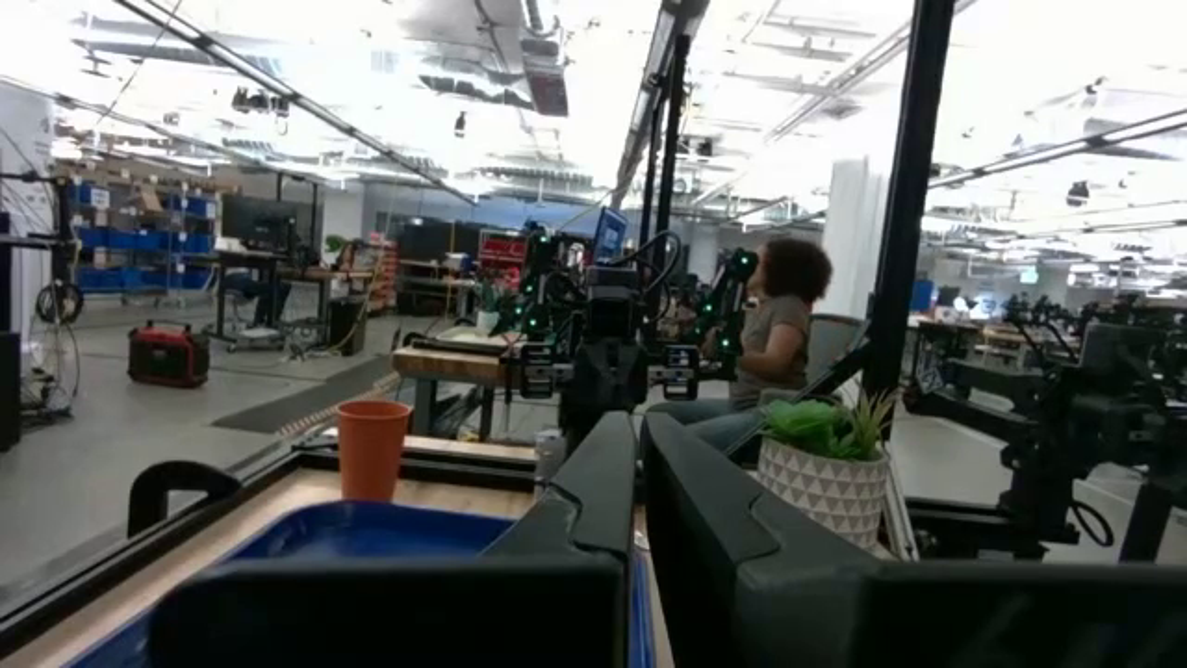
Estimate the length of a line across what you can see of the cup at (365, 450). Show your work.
True size ~ 6.3 cm
Opposite edges: (340, 450), (401, 450)
Apparent size = 401 - 340 = 61 px
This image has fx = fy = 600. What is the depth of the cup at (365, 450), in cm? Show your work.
Depth = focal length * true size / apparent size = 600 * 6.3 / 61 = 62.0 cm
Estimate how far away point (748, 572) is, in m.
0.058
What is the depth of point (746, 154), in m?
5.165
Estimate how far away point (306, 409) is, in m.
3.704
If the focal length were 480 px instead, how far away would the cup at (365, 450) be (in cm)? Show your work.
Depth = focal length * true size / apparent size = 480 * 6.3 / 61 = 49.6 cm
